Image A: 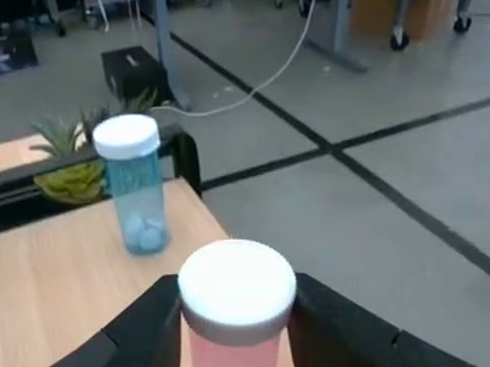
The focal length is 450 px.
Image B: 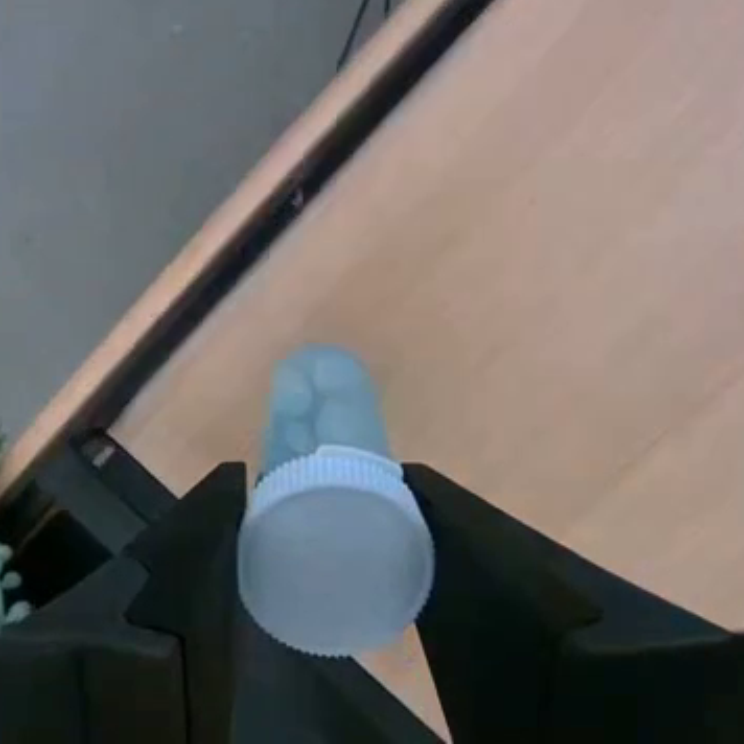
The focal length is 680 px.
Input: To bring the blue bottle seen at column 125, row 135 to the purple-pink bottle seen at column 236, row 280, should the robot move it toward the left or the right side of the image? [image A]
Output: Right
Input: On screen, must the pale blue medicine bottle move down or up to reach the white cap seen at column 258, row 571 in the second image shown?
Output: Down
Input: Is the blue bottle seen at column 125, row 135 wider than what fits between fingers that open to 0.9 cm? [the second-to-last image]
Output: Yes
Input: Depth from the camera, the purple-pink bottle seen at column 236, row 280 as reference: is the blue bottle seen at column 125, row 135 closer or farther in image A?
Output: Farther
